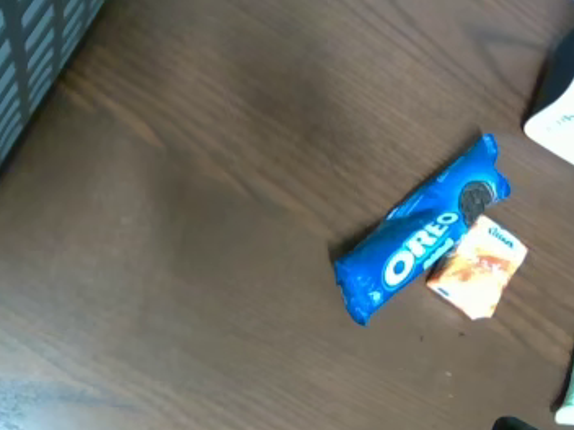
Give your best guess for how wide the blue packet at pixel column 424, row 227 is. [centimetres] 5.4cm
